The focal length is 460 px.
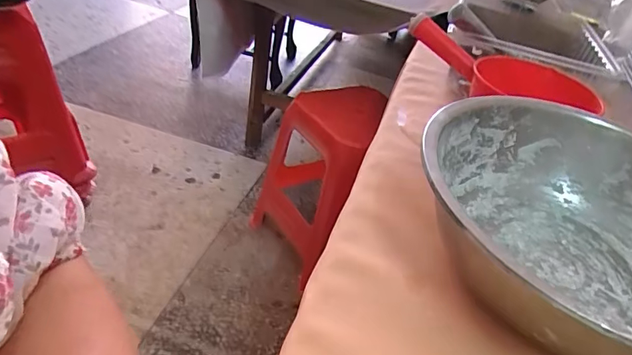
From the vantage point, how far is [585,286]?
0.43 meters

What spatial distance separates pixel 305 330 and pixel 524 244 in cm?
26.6

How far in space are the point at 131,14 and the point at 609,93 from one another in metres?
2.23

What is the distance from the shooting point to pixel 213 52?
4.434ft

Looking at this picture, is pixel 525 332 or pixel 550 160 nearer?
pixel 525 332

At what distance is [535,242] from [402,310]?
202mm

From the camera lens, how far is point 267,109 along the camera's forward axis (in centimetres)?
168.9

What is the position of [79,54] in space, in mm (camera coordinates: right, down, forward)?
(-1009, -528, 2111)

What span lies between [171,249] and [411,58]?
2.916 feet

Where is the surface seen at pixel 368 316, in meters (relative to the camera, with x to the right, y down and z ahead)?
(0.044, 0.114, 0.367)

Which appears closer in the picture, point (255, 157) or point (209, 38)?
point (209, 38)

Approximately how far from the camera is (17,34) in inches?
43.20

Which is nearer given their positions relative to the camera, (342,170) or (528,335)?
(528,335)

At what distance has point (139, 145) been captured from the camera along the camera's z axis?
1.63 meters

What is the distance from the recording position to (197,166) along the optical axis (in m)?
1.64

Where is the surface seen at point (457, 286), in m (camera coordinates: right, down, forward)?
(0.126, 0.098, 0.393)

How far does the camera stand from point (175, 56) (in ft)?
7.15

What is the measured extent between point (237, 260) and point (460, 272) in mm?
1042

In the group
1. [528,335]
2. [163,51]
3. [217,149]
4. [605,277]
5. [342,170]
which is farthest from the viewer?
[163,51]

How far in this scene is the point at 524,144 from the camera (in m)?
0.54

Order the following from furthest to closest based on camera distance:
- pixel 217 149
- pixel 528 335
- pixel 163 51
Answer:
pixel 163 51 → pixel 217 149 → pixel 528 335

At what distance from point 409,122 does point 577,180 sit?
24.1cm

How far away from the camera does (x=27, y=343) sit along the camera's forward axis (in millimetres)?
212
